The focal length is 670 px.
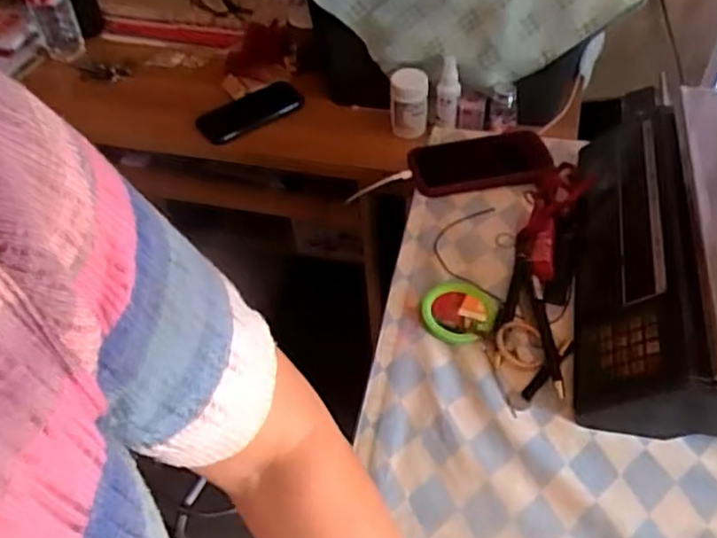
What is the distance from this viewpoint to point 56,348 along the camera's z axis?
23.5 centimetres

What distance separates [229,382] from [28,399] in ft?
0.35

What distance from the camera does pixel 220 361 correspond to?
1.026ft

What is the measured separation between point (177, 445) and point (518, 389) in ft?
1.13

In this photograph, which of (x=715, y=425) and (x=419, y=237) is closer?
(x=715, y=425)

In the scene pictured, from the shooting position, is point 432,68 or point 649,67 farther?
point 649,67

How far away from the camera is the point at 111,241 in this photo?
25.0cm

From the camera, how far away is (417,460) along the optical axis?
1.764 feet

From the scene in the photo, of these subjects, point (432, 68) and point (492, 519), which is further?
point (432, 68)

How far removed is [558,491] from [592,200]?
1.025ft

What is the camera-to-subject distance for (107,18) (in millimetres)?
1402

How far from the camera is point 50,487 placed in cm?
23.1

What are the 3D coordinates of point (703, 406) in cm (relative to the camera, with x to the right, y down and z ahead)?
(25.2, 10.0, 49.6)

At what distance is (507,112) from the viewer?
993 millimetres

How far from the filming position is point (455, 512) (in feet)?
1.67

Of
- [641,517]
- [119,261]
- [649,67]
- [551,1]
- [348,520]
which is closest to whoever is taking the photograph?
[119,261]

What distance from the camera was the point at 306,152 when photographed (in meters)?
1.07

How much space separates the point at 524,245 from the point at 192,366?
46.3 cm

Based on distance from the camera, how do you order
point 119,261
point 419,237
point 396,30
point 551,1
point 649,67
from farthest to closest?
point 649,67
point 396,30
point 551,1
point 419,237
point 119,261

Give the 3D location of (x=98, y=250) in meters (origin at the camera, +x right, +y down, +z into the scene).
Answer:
(-0.095, -0.007, 0.245)

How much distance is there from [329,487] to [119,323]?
0.552 feet

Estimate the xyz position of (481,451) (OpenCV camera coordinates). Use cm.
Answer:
(9.8, 14.6, 53.9)

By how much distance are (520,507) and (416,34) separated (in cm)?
71.4
